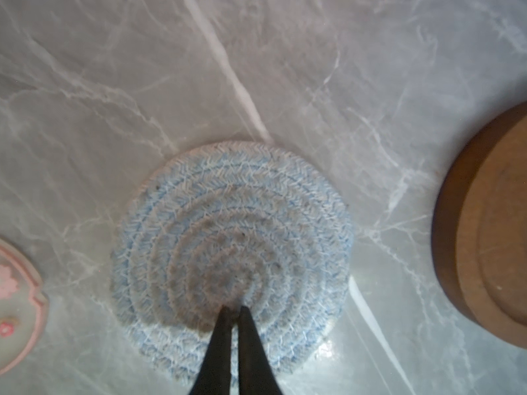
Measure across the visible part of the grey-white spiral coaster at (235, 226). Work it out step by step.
Real size ≈ 10.5 cm
Edges: (113, 271), (350, 249)
Apparent size = √((350 - 113)² + (271 - 249)²) = 238 px
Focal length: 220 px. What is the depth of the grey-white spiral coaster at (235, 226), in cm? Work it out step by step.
Depth = focal length · real size / apparent size = 220 · 10.5 / 238 = 9.7 cm
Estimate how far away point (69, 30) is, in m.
0.085
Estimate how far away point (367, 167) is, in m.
0.098
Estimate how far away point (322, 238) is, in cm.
9.8
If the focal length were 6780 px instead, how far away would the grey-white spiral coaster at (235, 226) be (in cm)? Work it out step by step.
Depth = focal length · real size / apparent size = 6780 · 10.5 / 238 = 299.1 cm
